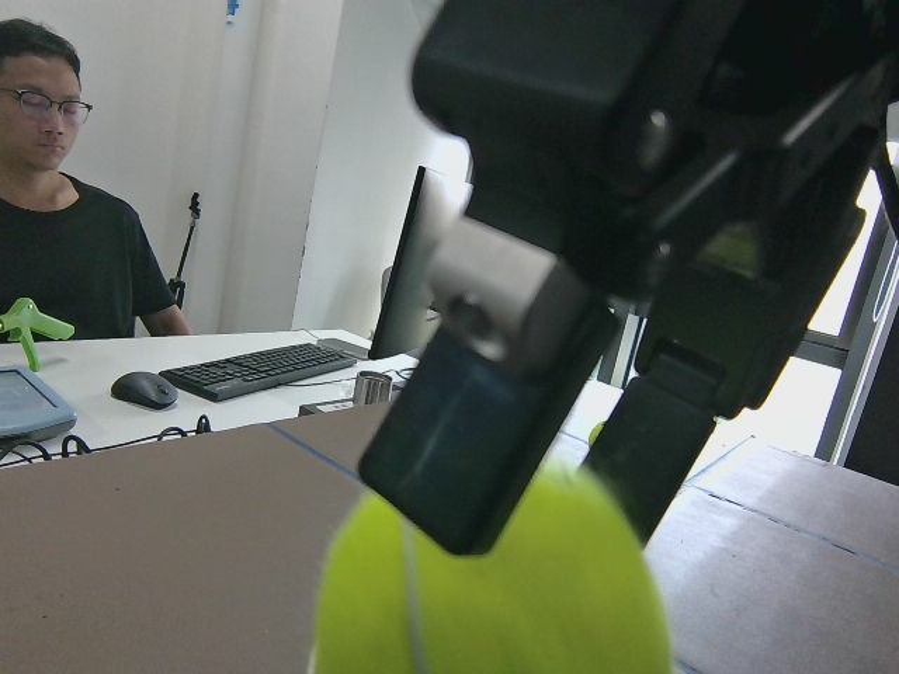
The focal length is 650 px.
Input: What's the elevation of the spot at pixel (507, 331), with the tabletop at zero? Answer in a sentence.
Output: Relative to the tabletop, the height of the spot at pixel (507, 331) is 288 millimeters.
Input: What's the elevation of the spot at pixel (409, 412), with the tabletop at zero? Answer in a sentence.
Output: Relative to the tabletop, the height of the spot at pixel (409, 412) is 271 millimeters.
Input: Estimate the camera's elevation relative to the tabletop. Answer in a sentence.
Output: The lens's height over the tabletop is 303 millimeters.
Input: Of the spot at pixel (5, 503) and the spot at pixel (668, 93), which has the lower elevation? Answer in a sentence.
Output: Of the spot at pixel (5, 503) and the spot at pixel (668, 93), the spot at pixel (5, 503) is lower.
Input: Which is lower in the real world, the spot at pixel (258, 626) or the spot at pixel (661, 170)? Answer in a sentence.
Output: The one that's lower is the spot at pixel (258, 626).
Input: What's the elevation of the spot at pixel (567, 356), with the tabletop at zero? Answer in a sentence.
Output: Relative to the tabletop, the height of the spot at pixel (567, 356) is 286 millimeters.
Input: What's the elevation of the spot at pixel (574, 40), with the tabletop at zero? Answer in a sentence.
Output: Relative to the tabletop, the height of the spot at pixel (574, 40) is 323 millimeters.
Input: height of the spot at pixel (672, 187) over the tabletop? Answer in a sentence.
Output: The spot at pixel (672, 187) is 310 millimeters above the tabletop.
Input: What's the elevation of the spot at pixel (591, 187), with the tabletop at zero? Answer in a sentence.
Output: Measured up from the tabletop, the spot at pixel (591, 187) is at 308 millimeters.
